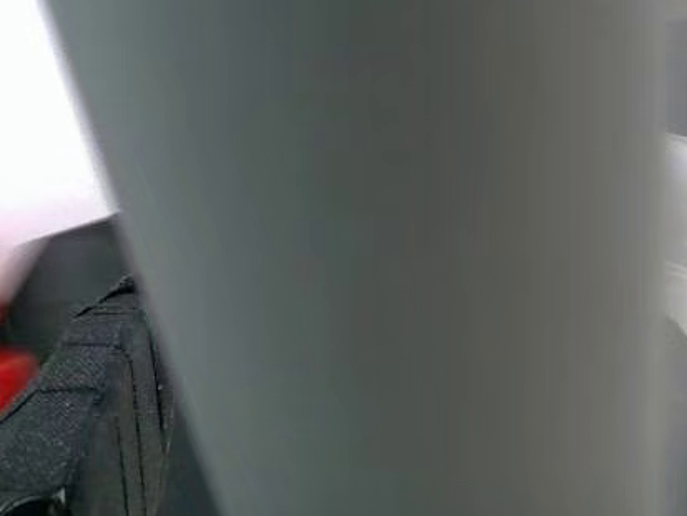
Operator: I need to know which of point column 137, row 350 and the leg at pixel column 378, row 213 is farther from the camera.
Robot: point column 137, row 350
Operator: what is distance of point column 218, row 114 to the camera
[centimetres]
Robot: 5
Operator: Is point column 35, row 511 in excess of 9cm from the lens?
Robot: No
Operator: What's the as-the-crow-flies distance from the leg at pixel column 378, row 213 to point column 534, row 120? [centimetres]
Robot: 1
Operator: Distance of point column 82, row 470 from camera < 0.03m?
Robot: No
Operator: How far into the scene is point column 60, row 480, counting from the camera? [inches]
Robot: 2
